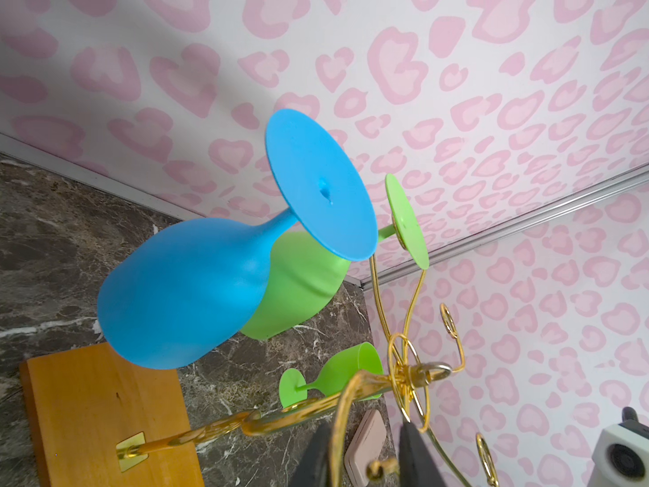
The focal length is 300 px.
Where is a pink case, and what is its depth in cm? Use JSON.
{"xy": [368, 439], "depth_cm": 65.3}
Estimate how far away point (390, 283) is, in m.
0.990
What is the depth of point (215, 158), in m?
0.416
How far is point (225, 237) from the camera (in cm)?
17.0
